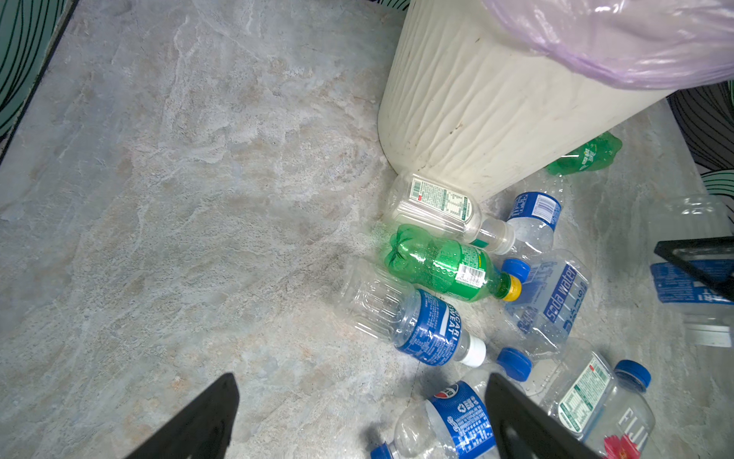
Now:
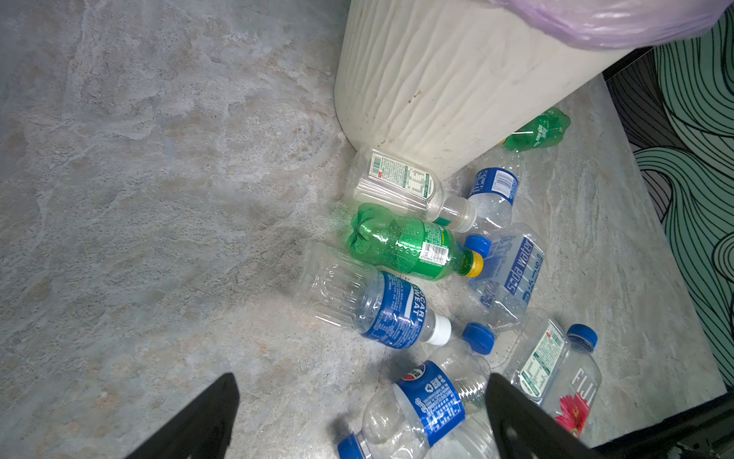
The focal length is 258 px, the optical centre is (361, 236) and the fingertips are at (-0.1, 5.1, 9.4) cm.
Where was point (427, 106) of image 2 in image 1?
[468, 137]
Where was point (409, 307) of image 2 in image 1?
[444, 326]
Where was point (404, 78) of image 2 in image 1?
[447, 112]
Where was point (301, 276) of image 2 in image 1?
[343, 289]
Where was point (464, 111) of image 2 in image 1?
[505, 142]
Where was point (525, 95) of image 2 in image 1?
[567, 129]
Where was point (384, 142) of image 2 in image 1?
[423, 167]
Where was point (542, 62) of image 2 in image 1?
[585, 101]
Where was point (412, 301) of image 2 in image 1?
[447, 320]
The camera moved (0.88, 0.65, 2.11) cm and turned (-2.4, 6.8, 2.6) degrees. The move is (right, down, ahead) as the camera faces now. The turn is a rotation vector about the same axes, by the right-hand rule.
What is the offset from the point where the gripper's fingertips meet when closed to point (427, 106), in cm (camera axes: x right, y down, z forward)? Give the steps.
Same point in image 1: (468, 137)
Lens distortion: small, but non-square pixels can throw off triangulation
Estimated depth ≈ 23.2 cm
Right of the camera ≈ 5.9 cm
Down from the camera ≈ -10.9 cm
Offset = (right, down, depth) − fingertips = (5.9, -10.9, 23.2) − (-0.1, 5.1, 9.4) = (6.0, -16.0, 13.8) cm
Between the fingers? no
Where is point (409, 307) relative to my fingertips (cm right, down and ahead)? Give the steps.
Same point in image 1: (444, 326)
Lens distortion: small
With the camera's turn undone = (444, 326) rotated by (2.4, -6.8, -2.6) degrees = (414, 308)
Disparity in x = 414 − 409 = 5 px, too small to triangulate
Estimated depth ≈ 23.8 cm
Right of the camera ≈ 4.4 cm
Down from the camera ≈ 6.2 cm
Offset = (right, down, depth) − fingertips = (4.4, 6.2, 23.8) − (-0.1, 5.1, 9.4) = (4.5, 1.1, 14.4) cm
Between the fingers? no
